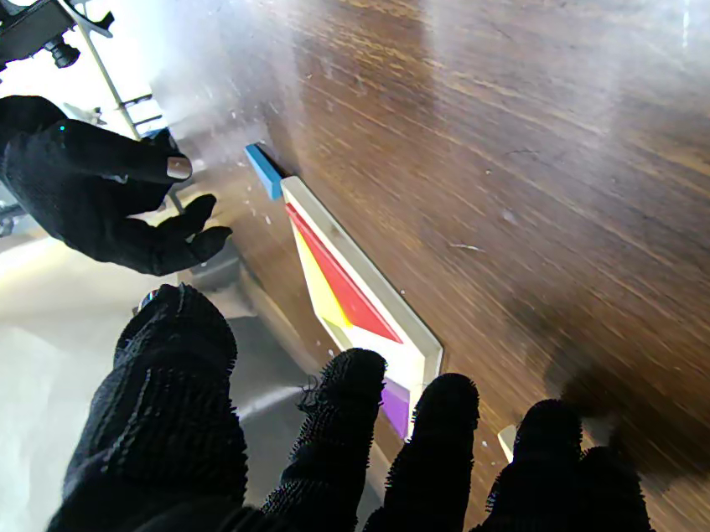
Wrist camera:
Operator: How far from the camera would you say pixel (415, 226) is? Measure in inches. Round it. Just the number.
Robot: 8
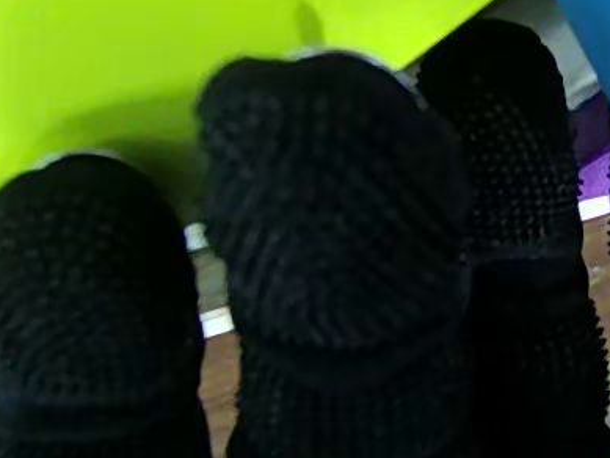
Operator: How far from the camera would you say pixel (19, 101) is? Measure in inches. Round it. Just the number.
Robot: 3
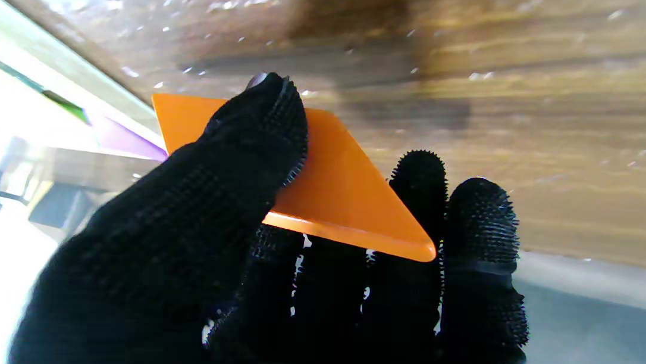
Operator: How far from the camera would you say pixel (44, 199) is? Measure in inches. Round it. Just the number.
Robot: 26
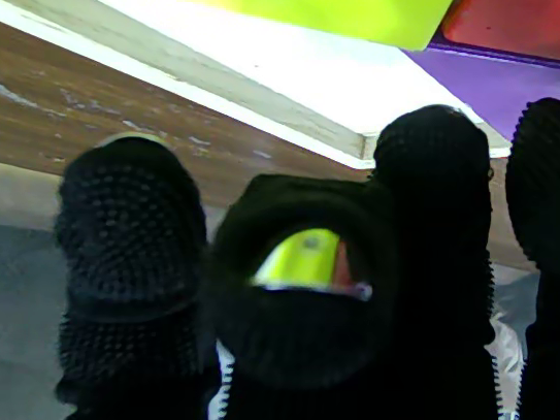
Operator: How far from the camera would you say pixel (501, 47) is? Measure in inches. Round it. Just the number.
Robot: 4
